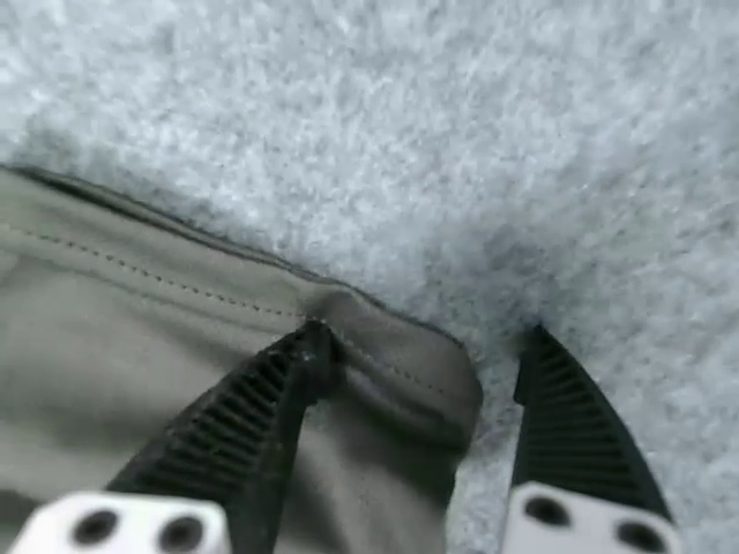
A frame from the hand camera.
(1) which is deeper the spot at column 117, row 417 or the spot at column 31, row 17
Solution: spot at column 117, row 417
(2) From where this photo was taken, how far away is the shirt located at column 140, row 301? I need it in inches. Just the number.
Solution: 4.5
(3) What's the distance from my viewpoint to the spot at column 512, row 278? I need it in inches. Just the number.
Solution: 4.3
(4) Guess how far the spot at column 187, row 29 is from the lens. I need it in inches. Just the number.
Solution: 3.4
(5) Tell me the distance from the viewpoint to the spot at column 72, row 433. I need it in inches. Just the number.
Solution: 5.2
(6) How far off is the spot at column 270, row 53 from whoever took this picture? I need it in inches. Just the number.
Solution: 3.5
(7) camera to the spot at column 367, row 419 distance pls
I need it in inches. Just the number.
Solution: 4.9
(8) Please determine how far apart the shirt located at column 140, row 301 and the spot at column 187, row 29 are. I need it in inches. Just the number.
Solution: 2.3
